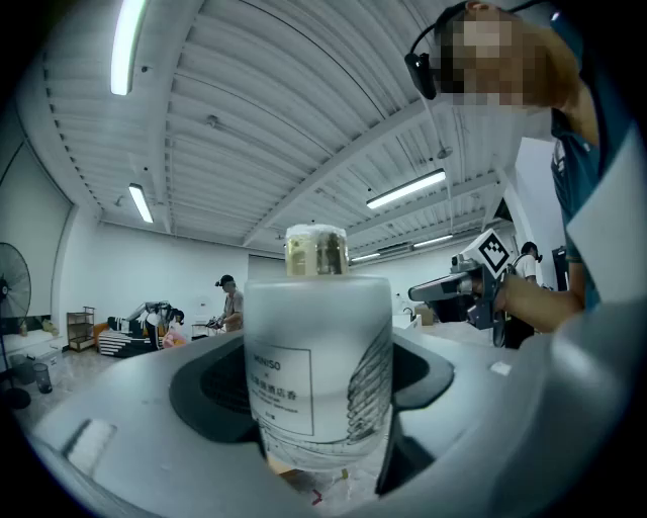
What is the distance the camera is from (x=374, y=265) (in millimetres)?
6706

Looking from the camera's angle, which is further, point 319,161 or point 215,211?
point 215,211

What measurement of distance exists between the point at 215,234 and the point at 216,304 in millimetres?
1871

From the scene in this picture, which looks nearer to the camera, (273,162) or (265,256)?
(273,162)

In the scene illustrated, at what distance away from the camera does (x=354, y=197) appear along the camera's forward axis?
2.714 m

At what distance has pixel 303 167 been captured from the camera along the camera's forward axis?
6.325 feet

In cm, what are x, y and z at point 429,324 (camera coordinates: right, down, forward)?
(364.0, 229.6, 429.7)

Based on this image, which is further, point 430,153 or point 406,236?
point 406,236

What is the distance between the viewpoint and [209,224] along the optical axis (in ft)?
10.215

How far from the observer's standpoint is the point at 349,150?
1.583 meters

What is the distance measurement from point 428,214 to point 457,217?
1.180 metres

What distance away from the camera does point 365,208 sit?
3.135 meters

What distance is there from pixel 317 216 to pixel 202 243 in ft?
10.512

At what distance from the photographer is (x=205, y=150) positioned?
1371mm

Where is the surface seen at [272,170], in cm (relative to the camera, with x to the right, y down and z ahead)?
(-67.9, -119.5, 190.1)

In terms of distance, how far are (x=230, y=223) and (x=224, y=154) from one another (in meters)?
1.954

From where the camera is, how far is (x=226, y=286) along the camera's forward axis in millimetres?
2033
